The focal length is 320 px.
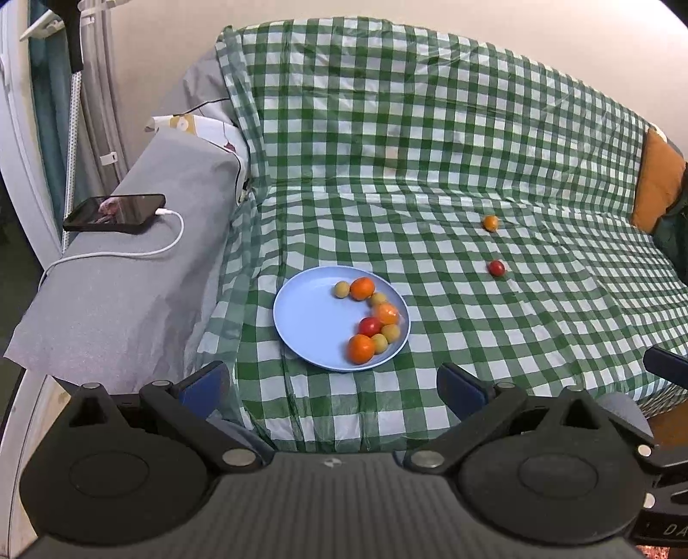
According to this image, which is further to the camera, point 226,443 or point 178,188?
point 178,188

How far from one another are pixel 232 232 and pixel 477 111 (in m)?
0.687

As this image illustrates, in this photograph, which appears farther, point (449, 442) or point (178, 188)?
point (178, 188)

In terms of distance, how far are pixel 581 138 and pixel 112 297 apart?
3.969 feet

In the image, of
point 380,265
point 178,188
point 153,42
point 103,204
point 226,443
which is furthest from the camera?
point 153,42

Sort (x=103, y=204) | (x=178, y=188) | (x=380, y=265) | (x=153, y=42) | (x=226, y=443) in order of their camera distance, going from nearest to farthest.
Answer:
1. (x=226, y=443)
2. (x=103, y=204)
3. (x=178, y=188)
4. (x=380, y=265)
5. (x=153, y=42)

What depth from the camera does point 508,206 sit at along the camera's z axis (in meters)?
0.755

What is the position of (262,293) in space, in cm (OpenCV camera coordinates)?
(-10.9, 0.9, 47.7)

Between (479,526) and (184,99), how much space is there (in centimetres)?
83.9

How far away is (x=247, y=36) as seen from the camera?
57.1cm

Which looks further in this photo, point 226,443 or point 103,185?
point 103,185

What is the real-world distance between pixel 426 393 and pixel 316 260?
0.970ft

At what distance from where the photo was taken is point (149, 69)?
2.322 ft

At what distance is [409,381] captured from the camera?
1.336 feet

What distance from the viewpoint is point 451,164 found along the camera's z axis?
2.562ft

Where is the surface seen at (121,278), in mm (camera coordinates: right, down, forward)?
(-238, -10, 299)

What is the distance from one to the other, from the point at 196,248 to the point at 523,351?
1.744ft

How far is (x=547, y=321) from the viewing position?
0.493 metres

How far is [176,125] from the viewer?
59.2 centimetres

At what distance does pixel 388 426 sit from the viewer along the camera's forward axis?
14.43 inches

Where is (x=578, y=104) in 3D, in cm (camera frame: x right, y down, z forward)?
(76.1, -57.4, 65.5)

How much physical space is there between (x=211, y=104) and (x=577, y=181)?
1094 mm

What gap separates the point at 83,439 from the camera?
0.052 meters
